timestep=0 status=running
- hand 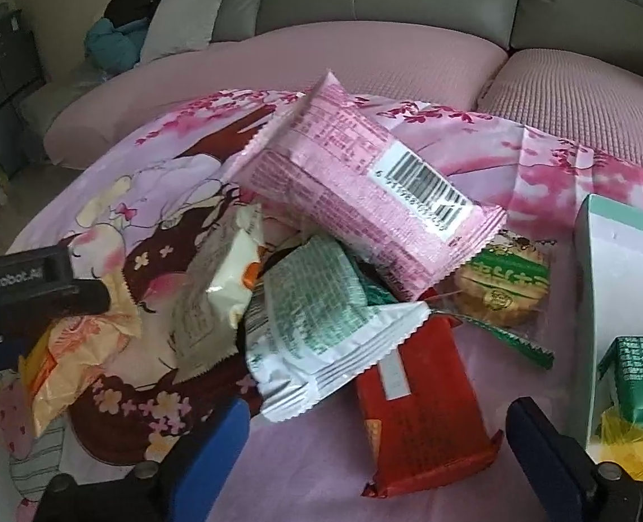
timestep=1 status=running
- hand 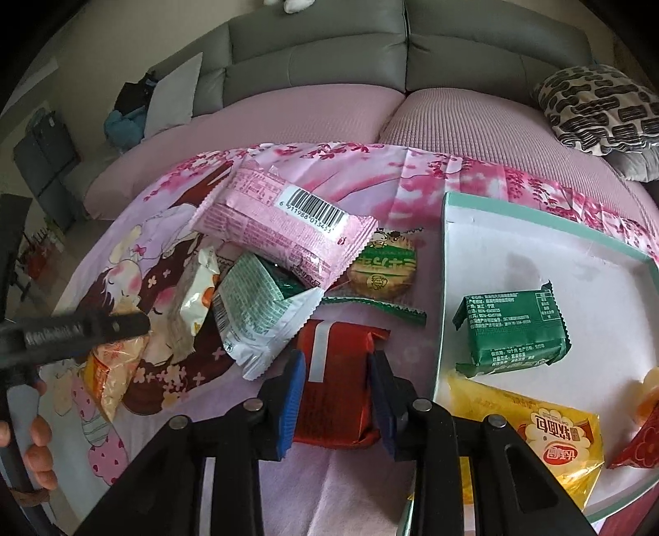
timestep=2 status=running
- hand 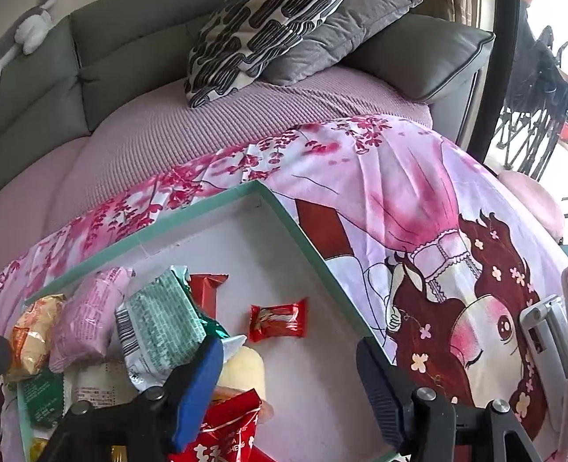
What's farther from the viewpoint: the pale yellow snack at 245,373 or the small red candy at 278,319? It's the small red candy.
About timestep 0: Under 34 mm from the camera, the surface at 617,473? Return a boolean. False
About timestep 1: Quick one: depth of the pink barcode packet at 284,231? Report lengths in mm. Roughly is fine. That's 138 mm.
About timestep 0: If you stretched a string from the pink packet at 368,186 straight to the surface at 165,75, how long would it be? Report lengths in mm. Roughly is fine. Around 916 mm.
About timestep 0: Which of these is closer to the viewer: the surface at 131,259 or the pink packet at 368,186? The pink packet at 368,186 is nearer.
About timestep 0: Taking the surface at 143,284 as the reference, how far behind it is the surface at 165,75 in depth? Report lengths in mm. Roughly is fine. 558 mm.
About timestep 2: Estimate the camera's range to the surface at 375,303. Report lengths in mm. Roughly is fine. It's 182 mm away.
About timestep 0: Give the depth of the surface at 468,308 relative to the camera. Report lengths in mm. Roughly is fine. Around 141 mm.
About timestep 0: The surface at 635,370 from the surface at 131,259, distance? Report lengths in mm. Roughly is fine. My estimate is 300 mm.
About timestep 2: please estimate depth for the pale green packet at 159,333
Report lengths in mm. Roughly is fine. 124 mm.
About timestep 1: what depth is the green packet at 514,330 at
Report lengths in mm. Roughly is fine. Somewhere near 112 mm.
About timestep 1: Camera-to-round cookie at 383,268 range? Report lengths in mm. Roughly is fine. I'd estimate 161 mm.
